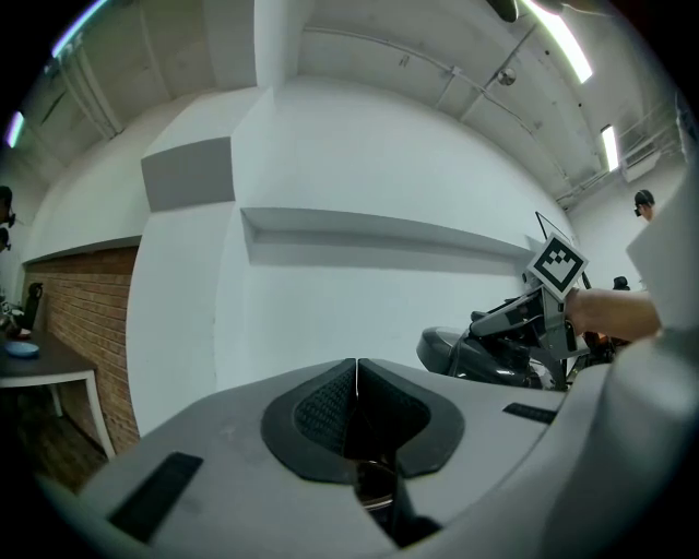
Order the spot at 220,183 and the spot at 372,126 by distance to the camera: which is closest? The spot at 220,183.
Could you estimate how far the spot at 247,143 is from the camera? 41.3 cm.
Could you work out the distance between the spot at 220,183 and the spot at 431,238? 86.1 cm.
How far back from the lens is the spot at 370,304? 64.3 cm.
Which one is more distant from the lens: the spot at 431,238 or the spot at 297,257? The spot at 431,238.
From the spot at 372,126, how far is the spot at 332,390? 110.1 cm.
